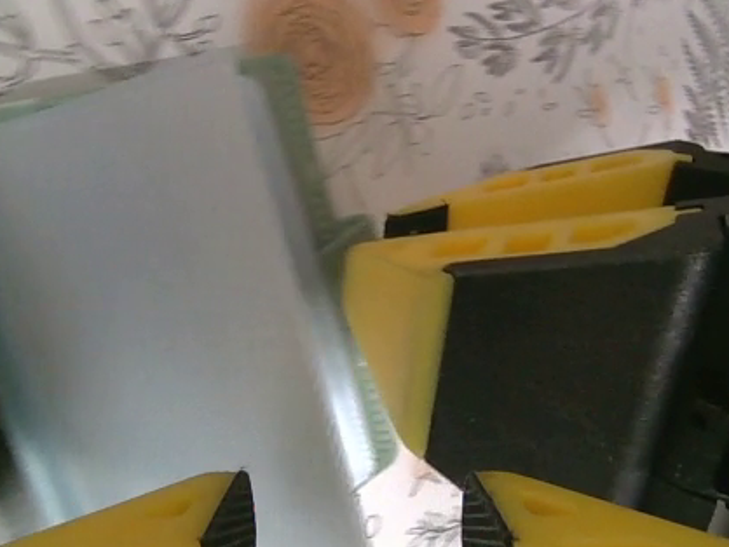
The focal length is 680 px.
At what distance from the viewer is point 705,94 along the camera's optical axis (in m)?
0.33

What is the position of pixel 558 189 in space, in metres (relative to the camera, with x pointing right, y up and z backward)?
(0.040, 0.018, -0.142)

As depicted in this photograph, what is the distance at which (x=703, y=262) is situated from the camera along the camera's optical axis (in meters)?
0.09

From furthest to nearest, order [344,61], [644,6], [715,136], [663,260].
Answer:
[715,136]
[644,6]
[344,61]
[663,260]

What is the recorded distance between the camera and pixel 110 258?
4.71 inches

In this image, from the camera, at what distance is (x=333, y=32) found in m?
0.17

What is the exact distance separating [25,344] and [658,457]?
0.335 ft

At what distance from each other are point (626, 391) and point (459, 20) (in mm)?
139

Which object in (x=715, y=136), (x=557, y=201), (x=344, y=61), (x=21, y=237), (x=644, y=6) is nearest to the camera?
(x=21, y=237)

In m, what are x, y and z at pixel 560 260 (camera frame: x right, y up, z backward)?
(0.028, 0.002, -0.099)

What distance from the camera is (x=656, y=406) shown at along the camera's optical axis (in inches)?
3.87

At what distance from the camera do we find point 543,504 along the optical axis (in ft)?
0.26

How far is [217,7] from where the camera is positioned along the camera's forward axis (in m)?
0.15

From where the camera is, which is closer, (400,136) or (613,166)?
(613,166)

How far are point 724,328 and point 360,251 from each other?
6.4cm

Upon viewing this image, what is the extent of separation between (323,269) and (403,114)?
56 millimetres

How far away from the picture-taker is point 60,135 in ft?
0.38

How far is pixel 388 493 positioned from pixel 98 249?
0.10 metres

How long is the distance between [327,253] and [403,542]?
84mm

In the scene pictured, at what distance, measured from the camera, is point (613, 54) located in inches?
10.47

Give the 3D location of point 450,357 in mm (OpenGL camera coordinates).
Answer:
(14, -13, -110)

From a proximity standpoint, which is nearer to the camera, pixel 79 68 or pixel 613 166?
pixel 79 68

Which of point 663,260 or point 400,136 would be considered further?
point 400,136
